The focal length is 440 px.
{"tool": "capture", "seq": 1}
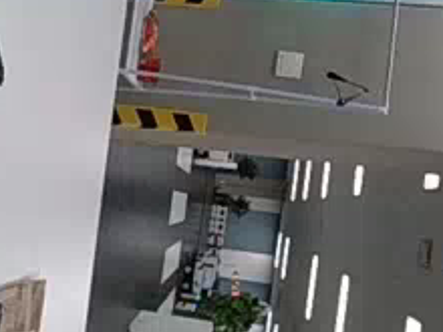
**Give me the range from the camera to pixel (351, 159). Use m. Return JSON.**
{"estimate_m": 2.67}

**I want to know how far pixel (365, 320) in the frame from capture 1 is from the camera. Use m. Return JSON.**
{"estimate_m": 5.42}

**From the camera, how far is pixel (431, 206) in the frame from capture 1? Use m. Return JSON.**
{"estimate_m": 4.07}

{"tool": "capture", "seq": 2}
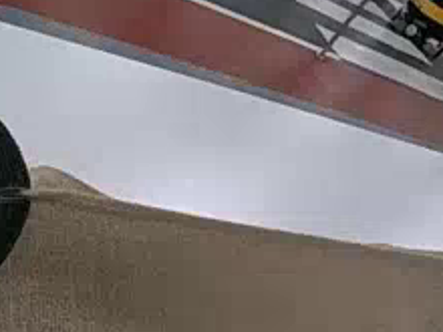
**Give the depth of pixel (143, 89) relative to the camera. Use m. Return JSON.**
{"estimate_m": 0.45}

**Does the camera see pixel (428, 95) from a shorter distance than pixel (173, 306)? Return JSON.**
{"estimate": false}

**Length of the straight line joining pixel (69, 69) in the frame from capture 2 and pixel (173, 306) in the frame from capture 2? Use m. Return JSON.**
{"estimate_m": 0.25}

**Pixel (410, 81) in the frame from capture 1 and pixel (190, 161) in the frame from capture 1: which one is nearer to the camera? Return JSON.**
{"estimate": "pixel (410, 81) in the frame from capture 1"}

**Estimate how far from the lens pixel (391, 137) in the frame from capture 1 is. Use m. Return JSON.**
{"estimate_m": 2.13}

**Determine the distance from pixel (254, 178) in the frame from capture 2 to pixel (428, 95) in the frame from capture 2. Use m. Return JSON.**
{"estimate_m": 4.69}

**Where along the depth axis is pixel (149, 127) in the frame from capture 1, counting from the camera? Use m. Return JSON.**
{"estimate_m": 2.23}

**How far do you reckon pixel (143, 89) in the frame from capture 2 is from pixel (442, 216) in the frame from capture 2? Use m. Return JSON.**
{"estimate_m": 0.45}

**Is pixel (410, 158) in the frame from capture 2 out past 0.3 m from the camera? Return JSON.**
{"estimate": true}

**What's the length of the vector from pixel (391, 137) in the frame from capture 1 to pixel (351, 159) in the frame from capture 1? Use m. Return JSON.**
{"estimate_m": 0.55}

